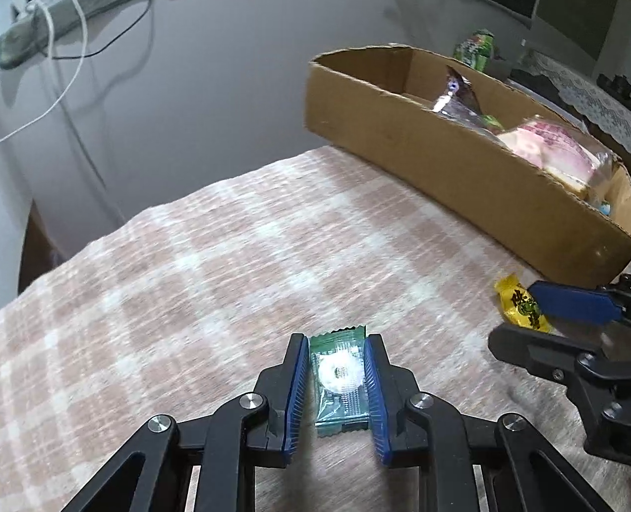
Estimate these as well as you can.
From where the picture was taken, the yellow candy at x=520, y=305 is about 127 millimeters away.
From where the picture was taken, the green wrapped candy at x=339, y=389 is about 109 millimeters away.
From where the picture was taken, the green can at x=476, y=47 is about 619 millimeters away.
